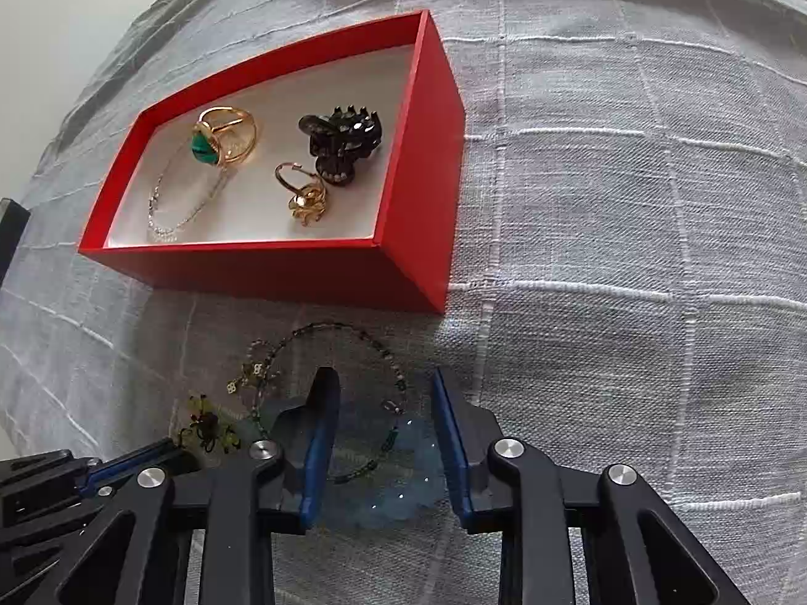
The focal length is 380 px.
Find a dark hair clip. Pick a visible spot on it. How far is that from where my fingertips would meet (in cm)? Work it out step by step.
Where the fingertips would meet: at (389, 386), depth ≈ 12.9 cm
Dark hair clip: at (342, 144), depth ≈ 10.9 cm
Forward = object depth - fingertip depth = 10.9 - 12.9 = -2.0 cm
Right of the fingertips ≈ -1.4 cm
Down from the fingertips ≈ -7.8 cm
Total distance = √(forward² + right² + down²) = √((-2.0)² + (-1.4)² + (-7.8)²) = 8.2 cm
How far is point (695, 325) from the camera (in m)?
0.095
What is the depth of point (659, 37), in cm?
13.3
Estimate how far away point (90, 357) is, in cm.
20.8
